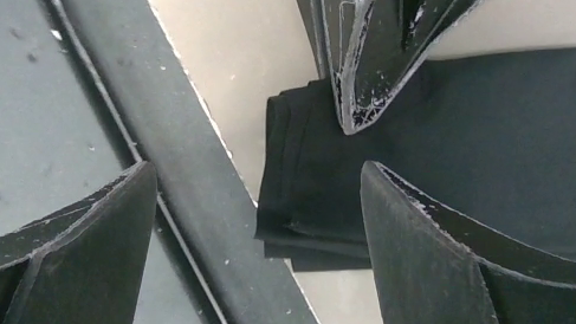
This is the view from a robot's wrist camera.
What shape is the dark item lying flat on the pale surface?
Roughly rectangular
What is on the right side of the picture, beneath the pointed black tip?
A folded dark cloth
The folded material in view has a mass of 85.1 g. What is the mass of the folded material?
The folded material has a mass of 85.1 g.
Where does the folded dark sheet seen at (x=506, y=142) sit laterally compared with the fingertips (m)?
right 0.096
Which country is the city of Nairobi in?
Nairobi is in Kenya.
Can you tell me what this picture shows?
A close view from a gripper shows its dark fingers around a folded black cloth on a pale surface, with a grey edge and a narrow groove on the left.
